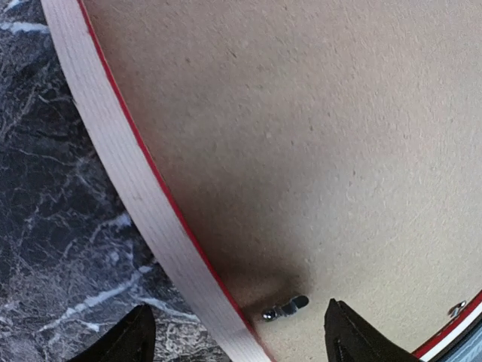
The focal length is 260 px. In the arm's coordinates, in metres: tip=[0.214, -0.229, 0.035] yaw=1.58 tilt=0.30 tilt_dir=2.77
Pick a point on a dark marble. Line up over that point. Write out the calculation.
Dark marble: at (77, 264)
Where the gripper would land: (238, 308)
Offset right in the image ≈ -0.079 m
Offset up in the image ≈ 0.013 m
Image right, in the arm's axes = (cos(yaw), sin(yaw)) = (cos(1.58), sin(1.58)) = (-0.009, 1.000)
Image up, in the arm's axes = (-sin(yaw), cos(yaw)) = (-1.000, -0.009)
Move = offset right * image right + offset up * image up = -0.079 * (-0.009, 1.000) + 0.013 * (-1.000, -0.009) = (-0.012, -0.079) m
Goal = tip + move = (0.214, -0.229) + (-0.012, -0.079) = (0.202, -0.308) m
Length of the move = sqrt((-0.012)^2 + (-0.079)^2) = 0.080 m
Already lined up (within 0.02 m)? 0.080 >= 0.02, so no
